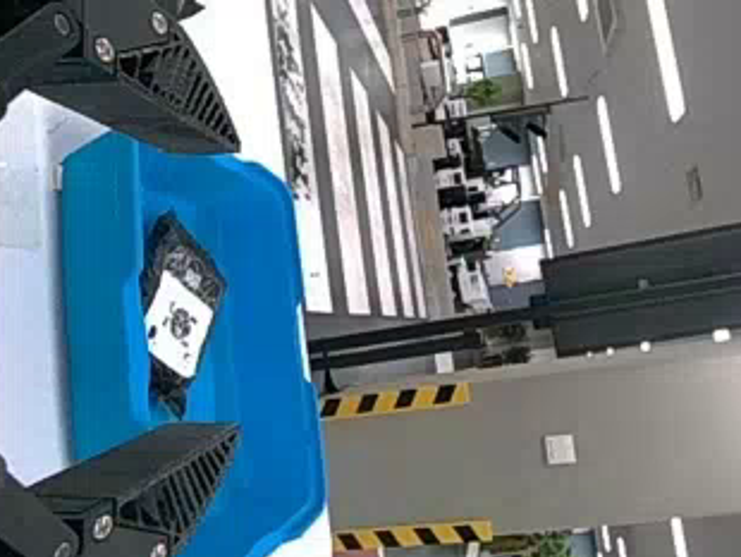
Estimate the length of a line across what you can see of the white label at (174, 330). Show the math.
Real size ≈ 5.9 cm
Endpoints: (164, 363), (187, 290)
Size in pixels = √((187 − 164)² + (363 − 290)²) = 77 px
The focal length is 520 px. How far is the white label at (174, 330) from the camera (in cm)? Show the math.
Depth = focal length × real size ÷ size in pixels = 520 × 5.9 ÷ 77 = 39.8 cm
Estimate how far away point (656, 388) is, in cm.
229.2
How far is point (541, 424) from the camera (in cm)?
235.5
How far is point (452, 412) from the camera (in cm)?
241.9
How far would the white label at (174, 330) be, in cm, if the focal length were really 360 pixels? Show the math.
Depth = focal length × real size ÷ size in pixels = 360 × 5.9 ÷ 77 = 27.6 cm
